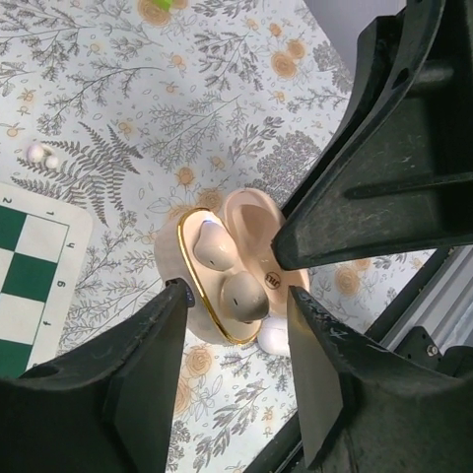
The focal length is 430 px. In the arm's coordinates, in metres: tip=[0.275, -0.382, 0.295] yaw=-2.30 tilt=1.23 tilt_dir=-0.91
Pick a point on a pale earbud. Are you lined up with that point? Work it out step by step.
Pale earbud: pixel (214, 248)
Going straight down, the gripper lands at: (235, 294)
Gap right in the picture ≈ -0.011 m
Gap up in the picture ≈ 0.014 m
Picture right, in the arm's axes = (cos(yaw), sin(yaw)) = (cos(-2.30), sin(-2.30)) = (-0.666, -0.746)
Picture up, in the arm's axes = (-sin(yaw), cos(yaw)) = (0.746, -0.666)
Move = gap right × picture right + gap up × picture up = -0.011 × (-0.666, -0.746) + 0.014 × (0.746, -0.666) = (0.018, -0.001) m
Target = tip + move = (0.275, -0.382) + (0.018, -0.001) = (0.293, -0.383) m
Length of the move = √(0.018² + (-0.001)²) = 0.018 m
Lined up (within 0.02 m)? 0.018 < 0.02, so yes
